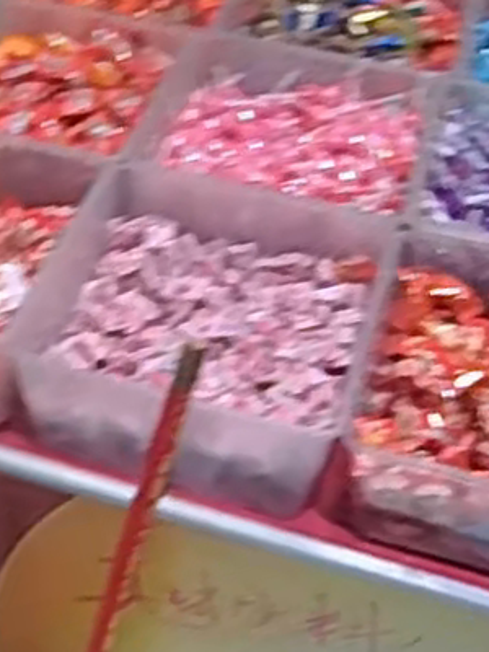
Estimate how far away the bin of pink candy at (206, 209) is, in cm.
105.9
